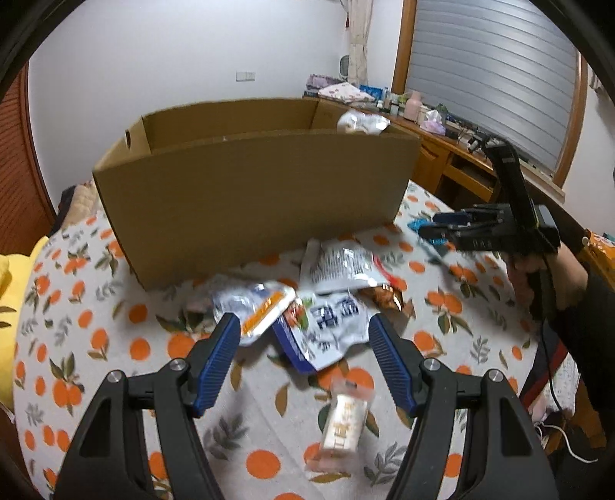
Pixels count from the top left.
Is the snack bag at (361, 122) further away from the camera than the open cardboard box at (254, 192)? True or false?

True.

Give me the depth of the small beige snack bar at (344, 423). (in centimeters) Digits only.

11.1

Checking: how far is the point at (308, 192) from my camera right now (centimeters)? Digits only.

19.3

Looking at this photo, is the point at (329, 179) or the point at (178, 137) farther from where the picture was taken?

point at (178, 137)

